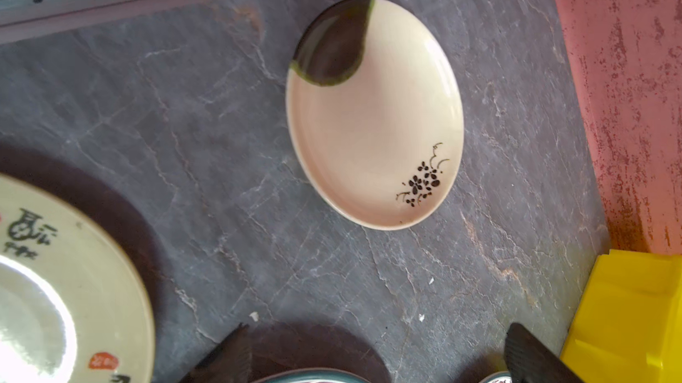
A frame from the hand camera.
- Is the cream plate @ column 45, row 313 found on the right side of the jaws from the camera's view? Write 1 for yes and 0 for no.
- 0
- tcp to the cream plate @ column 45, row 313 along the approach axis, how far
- 0.018 metres along the approach axis.
